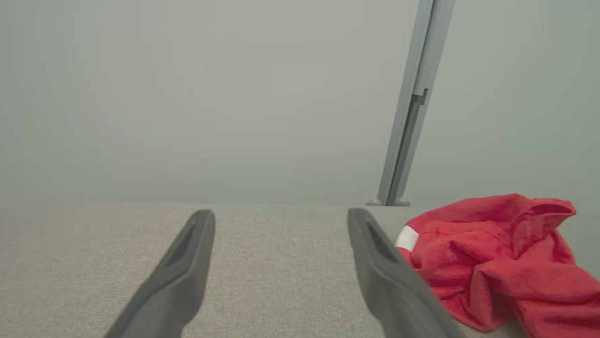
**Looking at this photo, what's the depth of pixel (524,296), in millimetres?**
around 247 millimeters

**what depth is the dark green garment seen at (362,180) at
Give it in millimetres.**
not in this picture

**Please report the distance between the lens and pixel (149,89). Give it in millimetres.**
around 631 millimeters

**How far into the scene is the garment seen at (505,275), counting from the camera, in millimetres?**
around 251 millimeters

